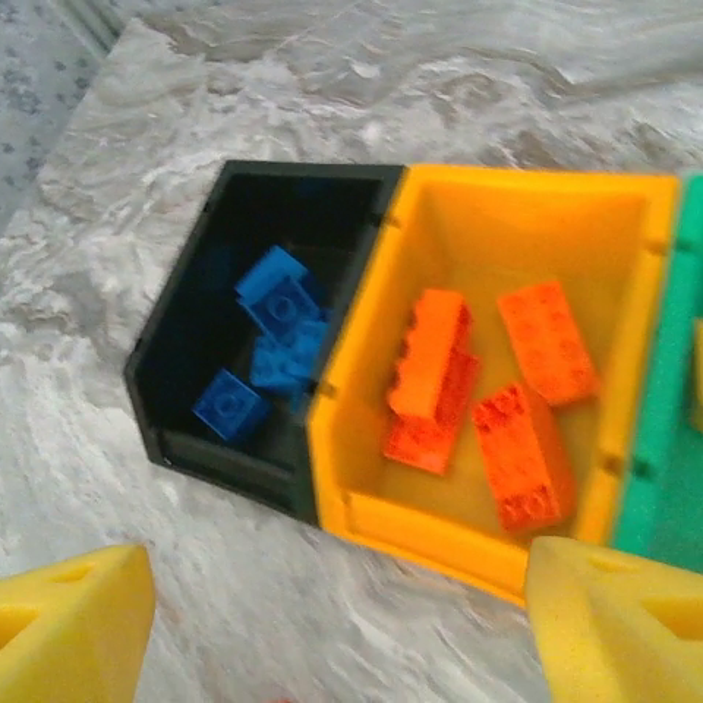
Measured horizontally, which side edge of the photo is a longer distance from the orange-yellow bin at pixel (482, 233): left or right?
Left.
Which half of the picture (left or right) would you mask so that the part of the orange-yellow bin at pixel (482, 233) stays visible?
Left.
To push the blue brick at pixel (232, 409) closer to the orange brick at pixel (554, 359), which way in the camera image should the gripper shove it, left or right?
Right.
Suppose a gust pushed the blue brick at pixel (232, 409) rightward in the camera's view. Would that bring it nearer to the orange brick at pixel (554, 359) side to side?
Yes.
